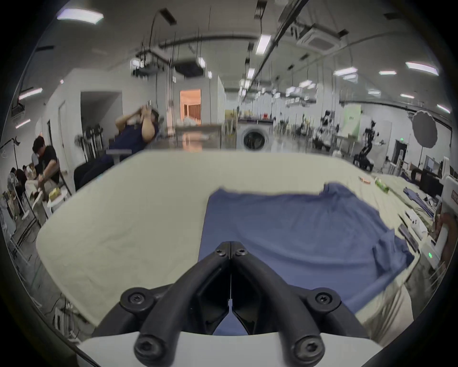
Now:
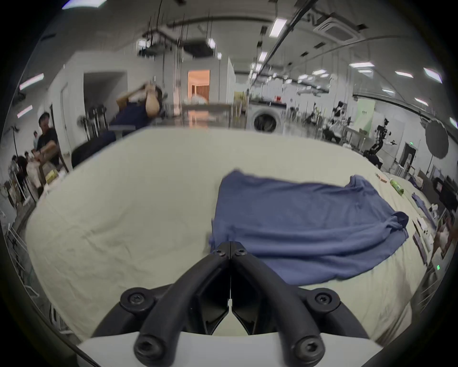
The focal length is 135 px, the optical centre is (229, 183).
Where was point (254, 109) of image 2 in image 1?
[243, 128]
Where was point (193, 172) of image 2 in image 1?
[186, 192]
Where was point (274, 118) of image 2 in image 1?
[262, 135]
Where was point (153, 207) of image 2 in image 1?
[156, 220]
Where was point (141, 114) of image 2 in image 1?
[138, 138]
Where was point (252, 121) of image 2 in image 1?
[241, 140]
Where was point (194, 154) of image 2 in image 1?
[187, 176]
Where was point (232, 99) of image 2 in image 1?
[223, 117]
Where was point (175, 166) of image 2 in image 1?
[172, 187]
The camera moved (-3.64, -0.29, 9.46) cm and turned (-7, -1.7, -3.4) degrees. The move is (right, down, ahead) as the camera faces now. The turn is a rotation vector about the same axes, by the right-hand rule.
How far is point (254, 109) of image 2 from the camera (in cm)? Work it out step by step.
In image 1: (243, 128)
Lens distortion: too large to triangulate
Depth by eye: about 177.8 cm
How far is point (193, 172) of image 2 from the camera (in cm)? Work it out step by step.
In image 1: (186, 192)
Lens distortion: small
With the camera's turn undone = (186, 192) rotated by (7, 1.7, 3.4) degrees = (190, 173)
Parallax in x = 190 - 193 = -3 px, too small to triangulate
Depth by eye: about 40.6 cm
